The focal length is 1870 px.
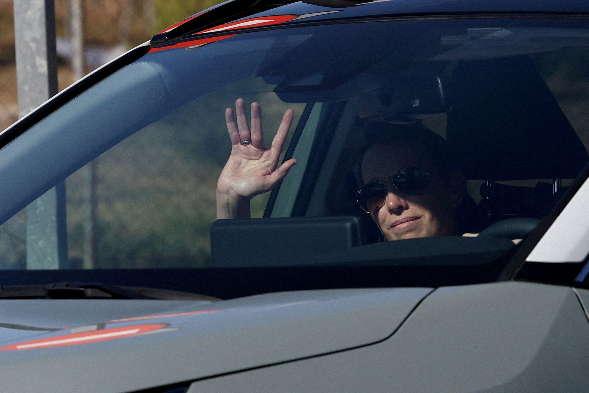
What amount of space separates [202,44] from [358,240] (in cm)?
110

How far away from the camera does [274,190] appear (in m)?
4.72

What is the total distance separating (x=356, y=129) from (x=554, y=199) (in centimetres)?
142

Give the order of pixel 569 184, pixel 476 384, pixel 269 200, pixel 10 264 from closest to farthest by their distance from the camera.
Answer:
pixel 476 384 → pixel 569 184 → pixel 10 264 → pixel 269 200

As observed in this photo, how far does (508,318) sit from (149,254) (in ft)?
4.53

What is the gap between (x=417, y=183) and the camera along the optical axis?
387 cm

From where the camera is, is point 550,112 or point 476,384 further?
point 550,112

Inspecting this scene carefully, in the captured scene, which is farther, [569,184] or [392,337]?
[569,184]

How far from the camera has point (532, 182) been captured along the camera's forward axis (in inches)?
140

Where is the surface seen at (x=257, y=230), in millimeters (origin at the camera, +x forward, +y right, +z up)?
(3503, -69, -64)

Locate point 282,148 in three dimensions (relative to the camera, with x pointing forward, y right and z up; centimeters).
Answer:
(481, -3, 12)

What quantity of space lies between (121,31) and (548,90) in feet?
103

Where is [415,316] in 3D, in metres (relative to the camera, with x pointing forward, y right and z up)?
(2.55, 0.16, -0.16)

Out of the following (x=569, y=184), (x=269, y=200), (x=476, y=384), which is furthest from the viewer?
(x=269, y=200)

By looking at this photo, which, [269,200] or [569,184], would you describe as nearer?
[569,184]

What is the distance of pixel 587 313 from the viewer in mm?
2616

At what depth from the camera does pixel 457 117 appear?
376 centimetres

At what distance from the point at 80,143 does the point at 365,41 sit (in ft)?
2.34

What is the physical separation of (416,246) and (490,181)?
0.43 meters

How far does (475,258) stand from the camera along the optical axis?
9.91 feet

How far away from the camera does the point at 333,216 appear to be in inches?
141

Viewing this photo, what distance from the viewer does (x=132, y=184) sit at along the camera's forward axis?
4.65 m

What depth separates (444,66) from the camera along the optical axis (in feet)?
12.7
